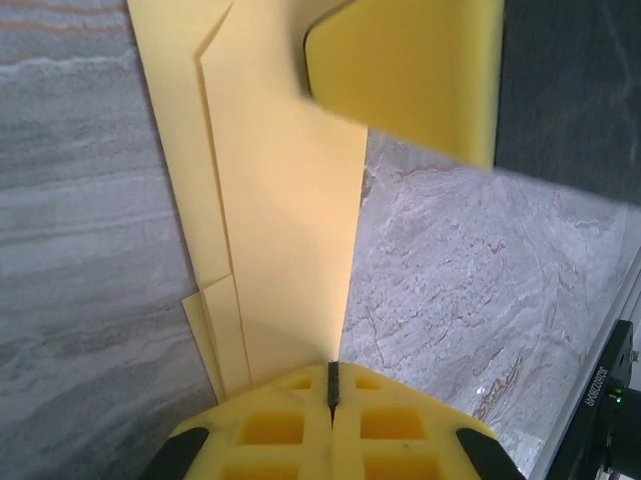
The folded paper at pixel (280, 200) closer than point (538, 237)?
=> Yes
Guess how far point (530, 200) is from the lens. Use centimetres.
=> Roughly 18.0 centimetres from the viewpoint.
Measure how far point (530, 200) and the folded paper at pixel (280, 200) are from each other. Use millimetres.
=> Looks like 143 millimetres.
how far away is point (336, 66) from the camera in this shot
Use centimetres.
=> 7.3 centimetres.
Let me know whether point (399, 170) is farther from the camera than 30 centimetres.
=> No
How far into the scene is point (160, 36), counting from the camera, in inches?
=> Roughly 2.5 inches.
